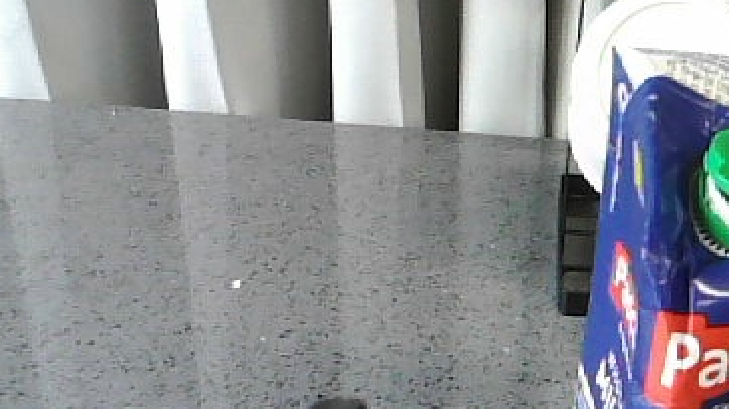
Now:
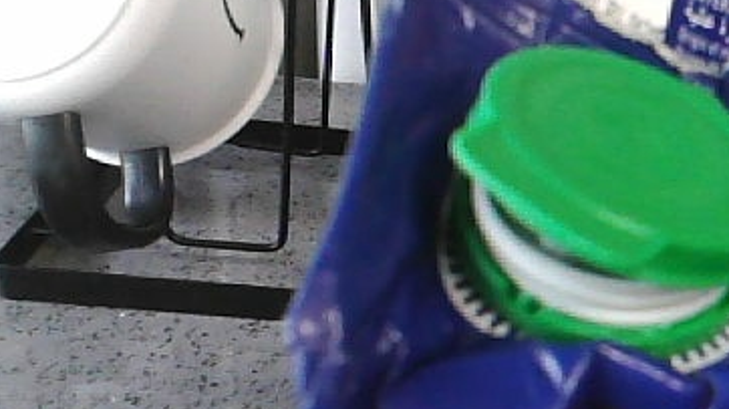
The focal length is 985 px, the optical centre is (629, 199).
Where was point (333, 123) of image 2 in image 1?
hidden
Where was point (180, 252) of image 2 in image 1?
hidden
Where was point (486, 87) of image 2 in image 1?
moved
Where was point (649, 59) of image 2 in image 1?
moved
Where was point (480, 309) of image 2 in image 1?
moved
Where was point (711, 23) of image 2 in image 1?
moved
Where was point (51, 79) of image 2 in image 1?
hidden
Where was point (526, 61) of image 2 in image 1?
moved
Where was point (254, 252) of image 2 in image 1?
hidden
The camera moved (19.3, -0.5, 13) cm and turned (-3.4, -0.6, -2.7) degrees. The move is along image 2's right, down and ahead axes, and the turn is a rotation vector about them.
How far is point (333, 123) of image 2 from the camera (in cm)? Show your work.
Same point in image 1: hidden, so can't triangulate
Estimated depth ~ 47.3 cm
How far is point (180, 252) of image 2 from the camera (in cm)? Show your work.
Same point in image 1: hidden, so can't triangulate
Estimated depth ~ 37.7 cm
